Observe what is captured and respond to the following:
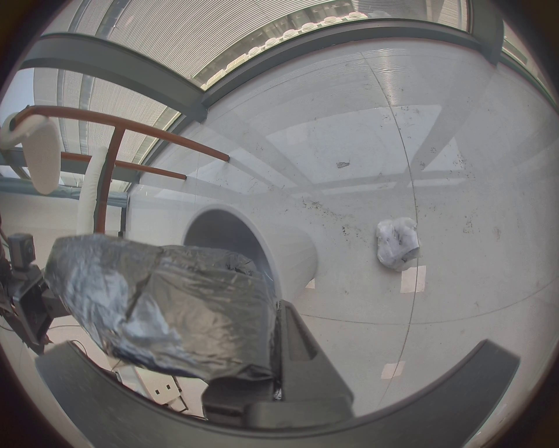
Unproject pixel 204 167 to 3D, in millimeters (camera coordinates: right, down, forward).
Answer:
(-339, -266, 630)

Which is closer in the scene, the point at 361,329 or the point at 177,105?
the point at 361,329

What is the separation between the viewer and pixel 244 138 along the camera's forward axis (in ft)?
1.683

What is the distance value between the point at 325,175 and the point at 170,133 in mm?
458

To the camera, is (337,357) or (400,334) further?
(337,357)

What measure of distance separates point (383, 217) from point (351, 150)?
0.182 metres

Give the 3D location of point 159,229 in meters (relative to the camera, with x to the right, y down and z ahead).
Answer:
(-0.849, 0.035, 0.912)

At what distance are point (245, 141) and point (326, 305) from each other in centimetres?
59.1

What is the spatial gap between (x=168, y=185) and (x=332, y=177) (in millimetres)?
996

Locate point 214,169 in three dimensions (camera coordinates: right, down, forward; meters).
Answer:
(-0.267, -0.236, 0.590)

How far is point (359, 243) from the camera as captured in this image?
323 millimetres

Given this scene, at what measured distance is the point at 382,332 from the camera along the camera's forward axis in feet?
0.904

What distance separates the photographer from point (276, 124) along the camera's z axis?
17.55 inches

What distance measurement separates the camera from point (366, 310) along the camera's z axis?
303 millimetres

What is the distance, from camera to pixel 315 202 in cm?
38.0

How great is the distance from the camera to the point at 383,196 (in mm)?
298

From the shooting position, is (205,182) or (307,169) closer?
(307,169)

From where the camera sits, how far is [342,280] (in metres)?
0.339

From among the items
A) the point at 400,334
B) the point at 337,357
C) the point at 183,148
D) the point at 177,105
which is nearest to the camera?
the point at 400,334

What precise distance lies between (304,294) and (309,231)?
0.171 metres

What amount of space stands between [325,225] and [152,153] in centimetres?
154.1

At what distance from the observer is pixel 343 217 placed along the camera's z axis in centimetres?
34.5

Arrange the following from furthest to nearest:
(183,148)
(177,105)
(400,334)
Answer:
(183,148) > (177,105) > (400,334)
